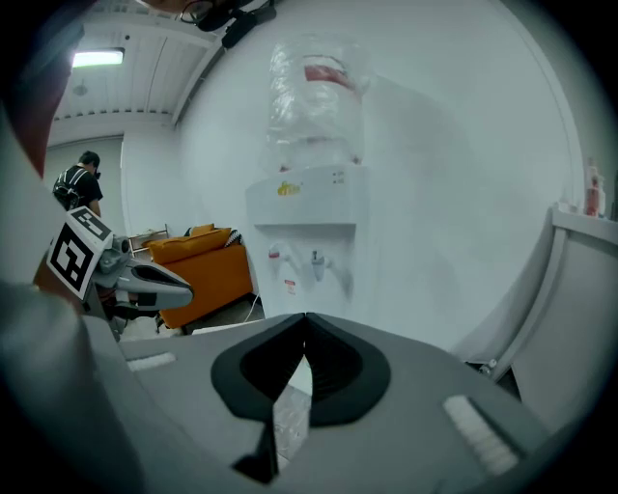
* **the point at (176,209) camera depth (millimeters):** 2440
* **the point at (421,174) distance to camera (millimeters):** 390
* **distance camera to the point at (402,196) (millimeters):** 444
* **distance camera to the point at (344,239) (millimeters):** 277
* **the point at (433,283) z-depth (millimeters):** 441
